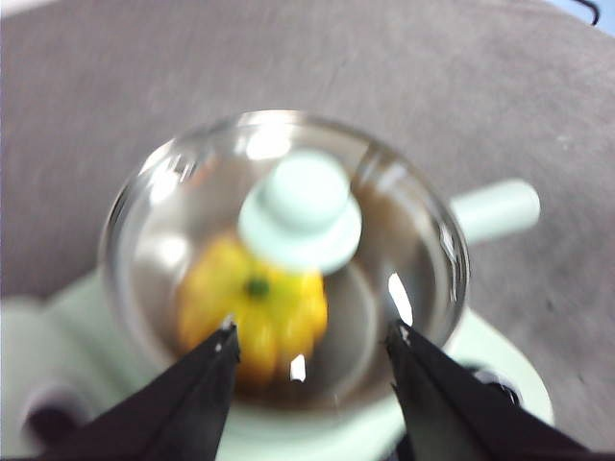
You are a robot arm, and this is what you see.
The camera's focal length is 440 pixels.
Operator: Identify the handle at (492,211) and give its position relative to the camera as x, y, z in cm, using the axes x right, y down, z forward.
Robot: (10.3, -1.1, 25.5)
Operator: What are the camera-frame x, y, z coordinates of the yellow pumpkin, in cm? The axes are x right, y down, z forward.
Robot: (-1.9, 3.8, 21.6)
